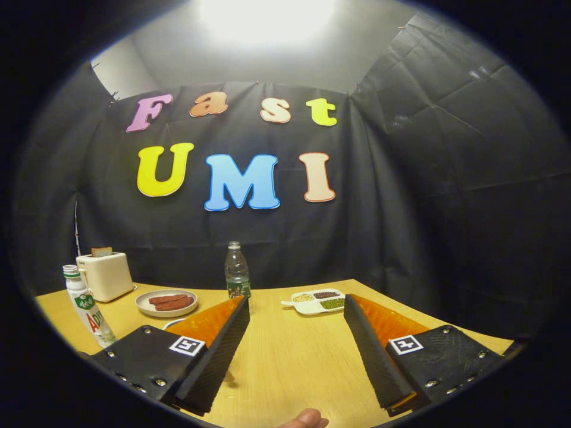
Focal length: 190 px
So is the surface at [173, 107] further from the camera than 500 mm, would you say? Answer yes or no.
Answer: yes
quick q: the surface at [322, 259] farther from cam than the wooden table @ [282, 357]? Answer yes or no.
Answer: yes
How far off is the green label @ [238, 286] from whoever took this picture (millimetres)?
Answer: Its depth is about 451 mm.
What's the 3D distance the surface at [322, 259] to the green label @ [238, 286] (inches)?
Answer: Looks like 23 in.
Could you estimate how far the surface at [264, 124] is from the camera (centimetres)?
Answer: Looks like 98 cm.
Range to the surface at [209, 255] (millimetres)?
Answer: The surface at [209, 255] sits about 815 mm away.
